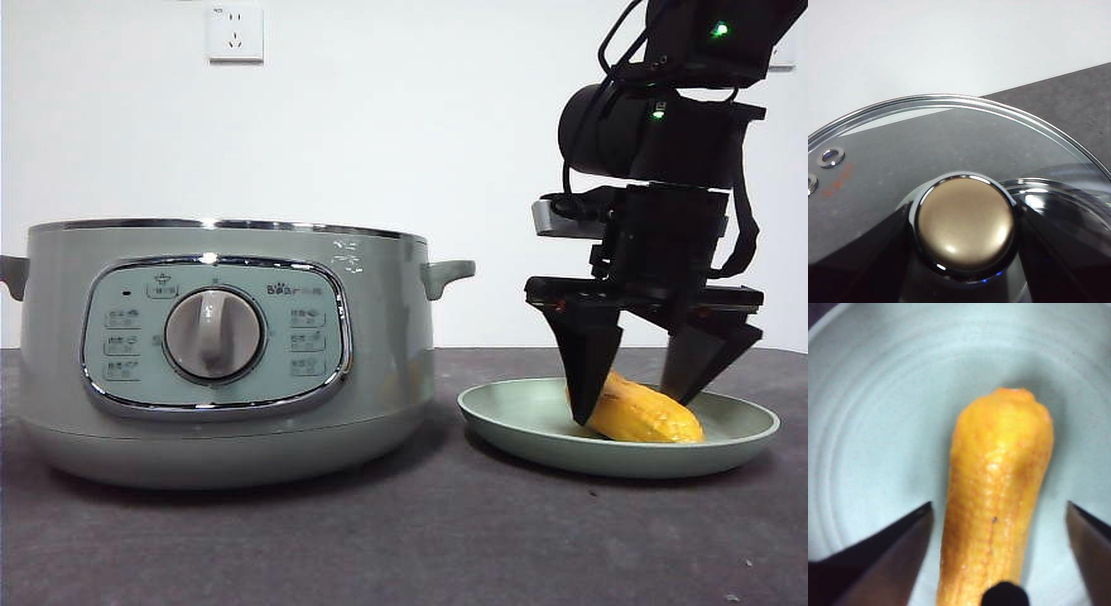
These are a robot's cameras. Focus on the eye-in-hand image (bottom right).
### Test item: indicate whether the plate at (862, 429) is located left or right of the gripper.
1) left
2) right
1

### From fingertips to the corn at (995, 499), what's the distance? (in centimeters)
2.4 centimeters

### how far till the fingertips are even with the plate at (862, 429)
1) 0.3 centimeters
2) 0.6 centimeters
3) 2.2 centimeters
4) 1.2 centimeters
3

